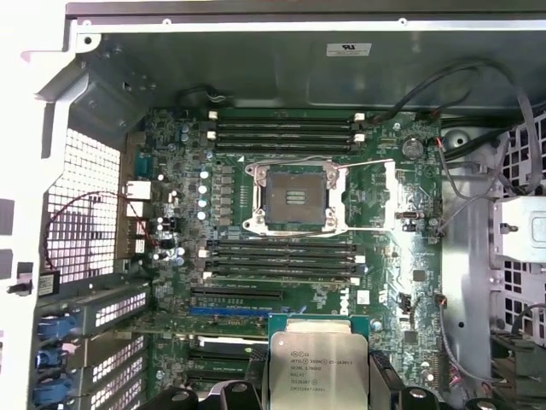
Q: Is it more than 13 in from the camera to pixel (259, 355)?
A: no
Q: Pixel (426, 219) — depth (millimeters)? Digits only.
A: 323
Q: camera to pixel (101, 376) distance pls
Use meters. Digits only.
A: 0.25
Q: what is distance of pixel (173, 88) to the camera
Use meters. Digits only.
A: 0.30
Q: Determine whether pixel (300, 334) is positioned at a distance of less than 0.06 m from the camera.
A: no
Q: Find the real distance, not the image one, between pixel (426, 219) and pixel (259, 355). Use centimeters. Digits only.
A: 25
